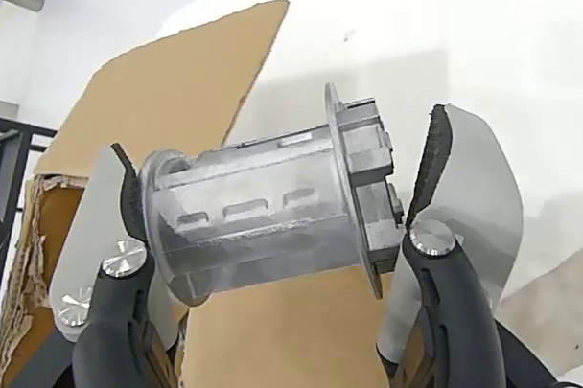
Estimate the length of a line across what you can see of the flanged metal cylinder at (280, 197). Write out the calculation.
Actual size ≈ 5.9 cm
Edges: (143, 220), (388, 180)
Size in the image = √((388 − 143)² + (220 − 180)²) = 248 px
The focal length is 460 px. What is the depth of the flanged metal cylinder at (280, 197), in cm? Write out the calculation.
Distance from the camera = focal length × actual size ÷ size in the image = 460 × 5.9 ÷ 248 = 10.9 cm
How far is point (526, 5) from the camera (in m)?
0.297
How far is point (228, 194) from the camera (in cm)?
11.2
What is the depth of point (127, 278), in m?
0.088
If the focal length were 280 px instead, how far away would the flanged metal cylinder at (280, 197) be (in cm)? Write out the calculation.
Distance from the camera = focal length × actual size ÷ size in the image = 280 × 5.9 ÷ 248 = 6.7 cm
